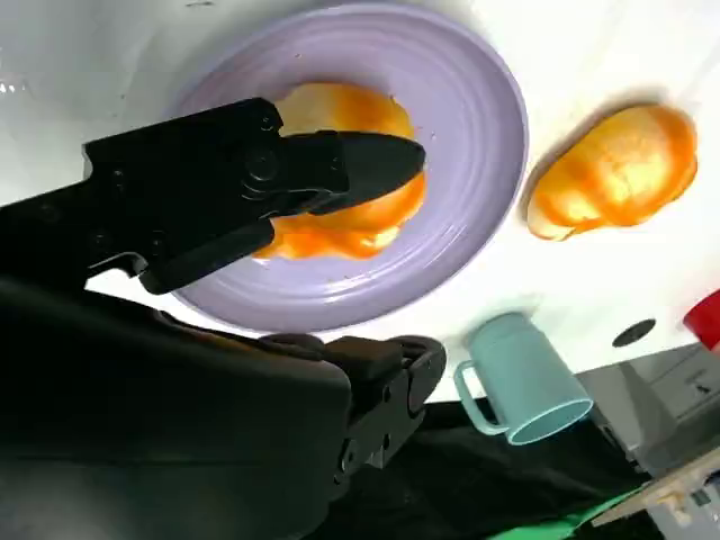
> How far does the mug lie from the point of view of this shot? Measure in inches. Roughly is fine. Reply in plain English.
Roughly 14 in.
> I'm wondering whether the mug is less wide than 2.2 in.
No.
> Tell me the distance from the viewpoint to the plate. Measure in inches. Roughly is fine. Reply in plain English.
About 7 in.
